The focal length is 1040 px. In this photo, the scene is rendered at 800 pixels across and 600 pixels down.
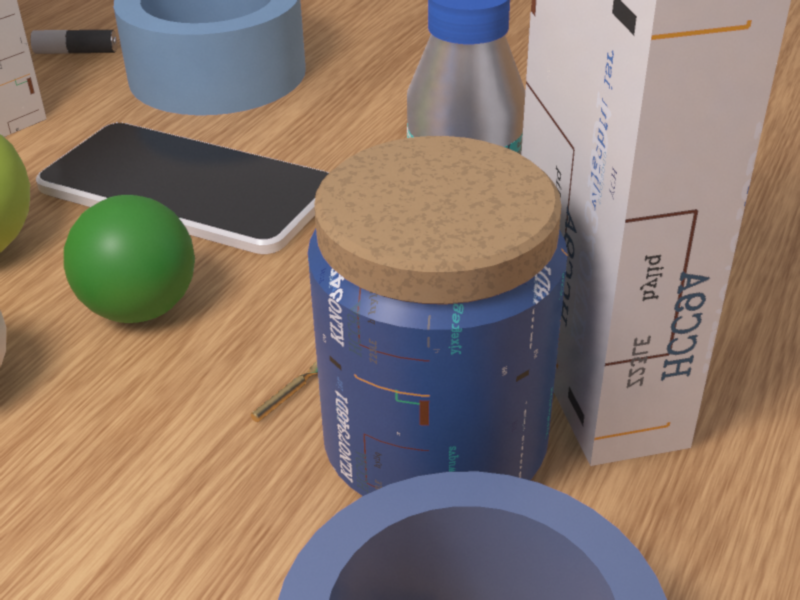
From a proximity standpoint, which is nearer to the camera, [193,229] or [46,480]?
[46,480]

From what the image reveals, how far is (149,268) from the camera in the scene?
1.345 feet

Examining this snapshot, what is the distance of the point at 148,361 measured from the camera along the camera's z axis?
42.2cm

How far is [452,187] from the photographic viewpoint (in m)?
0.321

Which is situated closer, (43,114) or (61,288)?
(61,288)

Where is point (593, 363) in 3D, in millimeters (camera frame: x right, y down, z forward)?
(65, 21, 353)

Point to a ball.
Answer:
(129, 258)

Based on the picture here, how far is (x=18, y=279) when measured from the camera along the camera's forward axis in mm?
467

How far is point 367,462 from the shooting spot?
343mm

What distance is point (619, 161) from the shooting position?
0.305 meters

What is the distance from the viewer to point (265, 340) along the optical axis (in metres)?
0.431

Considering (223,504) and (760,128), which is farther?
(223,504)

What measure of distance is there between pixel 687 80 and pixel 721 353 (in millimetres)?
168

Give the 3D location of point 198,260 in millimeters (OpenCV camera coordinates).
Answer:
(-92, -18, 476)

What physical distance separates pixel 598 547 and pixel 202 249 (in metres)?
0.262

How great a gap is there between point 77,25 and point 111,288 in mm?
343

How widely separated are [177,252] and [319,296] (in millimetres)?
119

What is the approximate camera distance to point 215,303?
45.1cm
